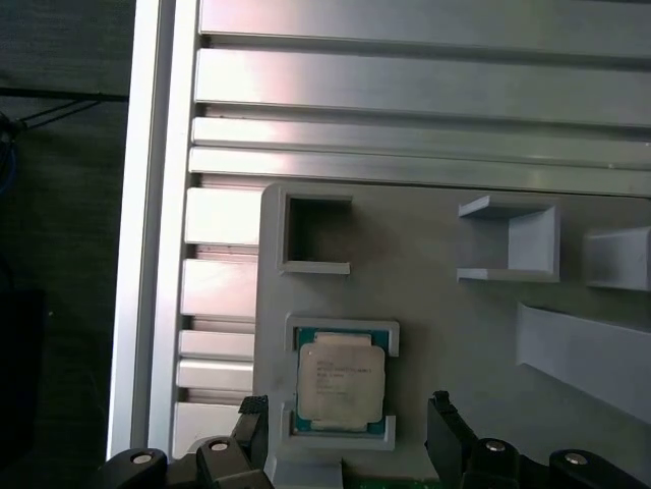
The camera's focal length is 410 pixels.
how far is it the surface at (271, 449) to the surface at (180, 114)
7.5 inches.

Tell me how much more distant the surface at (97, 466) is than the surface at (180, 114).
32.8 inches.

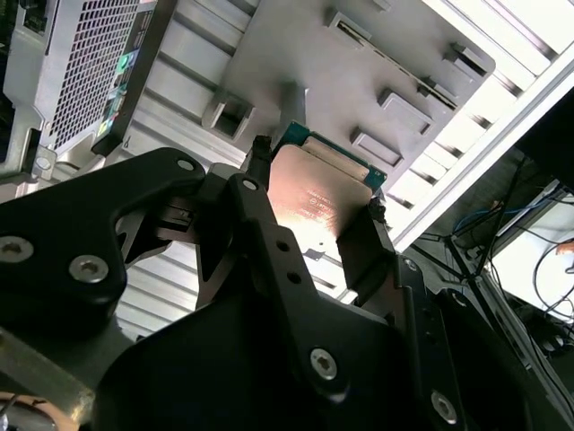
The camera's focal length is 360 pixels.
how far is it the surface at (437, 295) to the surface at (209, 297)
2.8 inches.

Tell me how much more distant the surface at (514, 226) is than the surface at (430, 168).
35.2 inches.

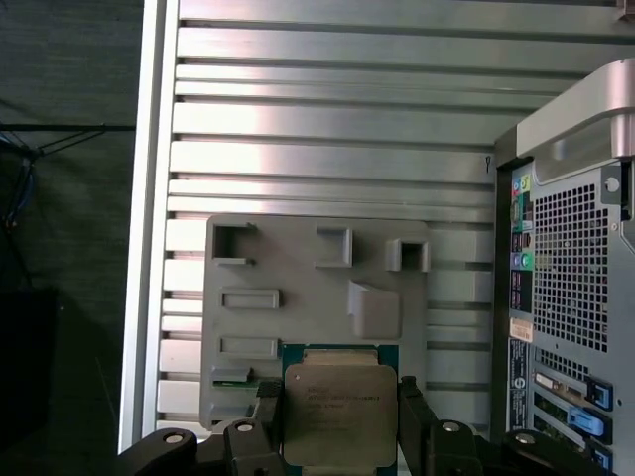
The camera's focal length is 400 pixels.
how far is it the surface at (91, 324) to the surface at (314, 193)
44.5 inches.

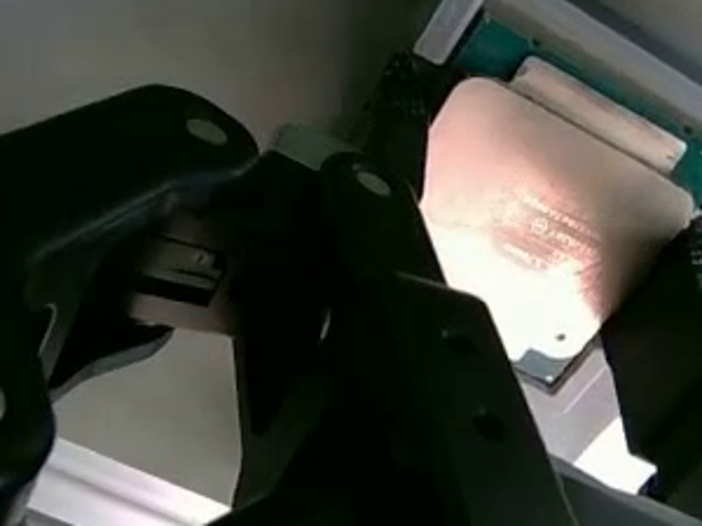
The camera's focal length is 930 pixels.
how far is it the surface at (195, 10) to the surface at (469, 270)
2.3 inches.

